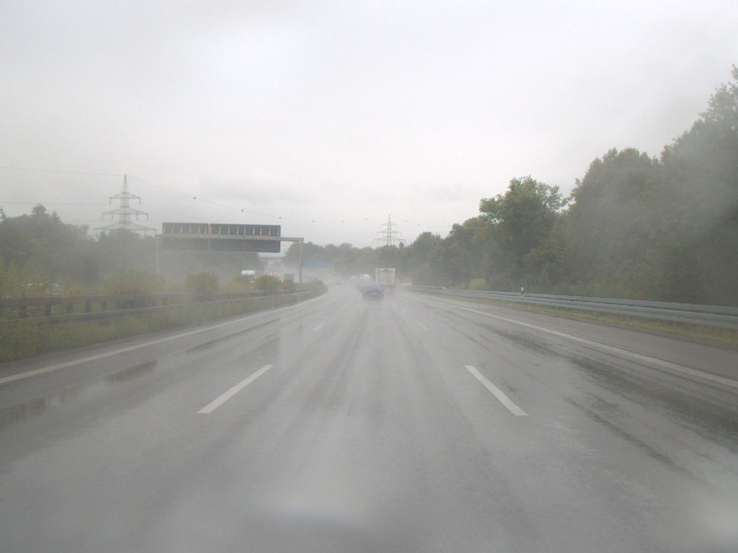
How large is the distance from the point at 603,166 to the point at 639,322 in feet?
167

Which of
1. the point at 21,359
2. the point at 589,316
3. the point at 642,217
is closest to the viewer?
the point at 21,359

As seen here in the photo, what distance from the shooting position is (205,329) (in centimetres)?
2871

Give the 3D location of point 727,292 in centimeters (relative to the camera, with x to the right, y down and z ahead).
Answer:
(1599, 65, 3663)

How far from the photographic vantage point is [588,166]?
77812 mm

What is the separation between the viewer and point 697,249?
37015 millimetres

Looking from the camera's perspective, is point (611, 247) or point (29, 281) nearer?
point (29, 281)

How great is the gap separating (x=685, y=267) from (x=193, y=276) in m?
21.6

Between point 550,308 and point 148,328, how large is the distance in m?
24.8

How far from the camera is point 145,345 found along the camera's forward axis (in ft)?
69.6

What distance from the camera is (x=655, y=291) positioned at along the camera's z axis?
3810 centimetres

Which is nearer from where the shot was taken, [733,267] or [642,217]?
[733,267]

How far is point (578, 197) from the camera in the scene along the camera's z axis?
78.8m

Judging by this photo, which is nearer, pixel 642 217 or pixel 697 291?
pixel 697 291

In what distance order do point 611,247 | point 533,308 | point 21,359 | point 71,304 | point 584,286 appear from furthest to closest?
point 611,247 → point 584,286 → point 533,308 → point 71,304 → point 21,359

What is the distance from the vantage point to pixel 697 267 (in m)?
36.8

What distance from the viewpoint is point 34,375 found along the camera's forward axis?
1425cm

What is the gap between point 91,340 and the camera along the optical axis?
20439 mm

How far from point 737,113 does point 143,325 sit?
25.8 meters

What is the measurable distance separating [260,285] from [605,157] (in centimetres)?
3812

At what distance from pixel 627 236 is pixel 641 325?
4923 cm

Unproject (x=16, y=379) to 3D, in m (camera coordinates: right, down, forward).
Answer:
(-5.73, 1.61, 13.86)

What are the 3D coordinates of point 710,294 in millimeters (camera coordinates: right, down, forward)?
(14760, 736, 35593)
